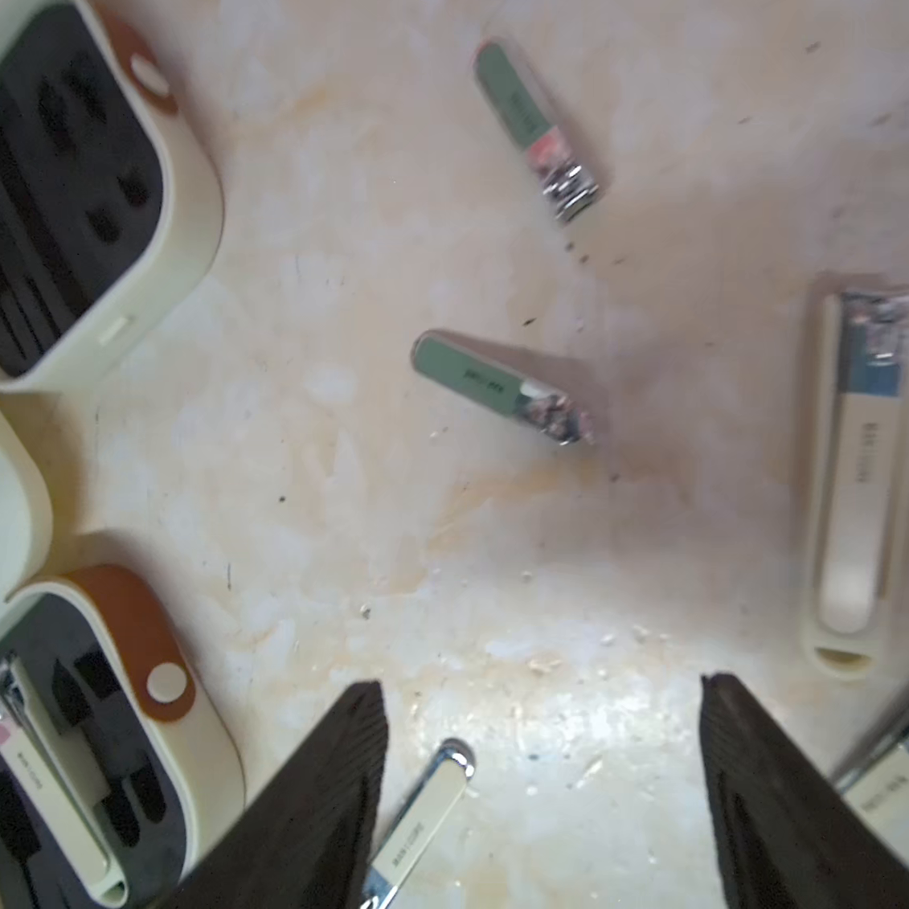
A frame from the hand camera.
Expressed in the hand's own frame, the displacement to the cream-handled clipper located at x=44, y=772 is 17 centimeters left, 9 centimeters down and 5 centimeters forward.
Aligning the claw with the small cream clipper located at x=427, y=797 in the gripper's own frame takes 3 centimeters left and 8 centimeters down.
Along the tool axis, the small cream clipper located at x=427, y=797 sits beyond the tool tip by 4 centimeters.
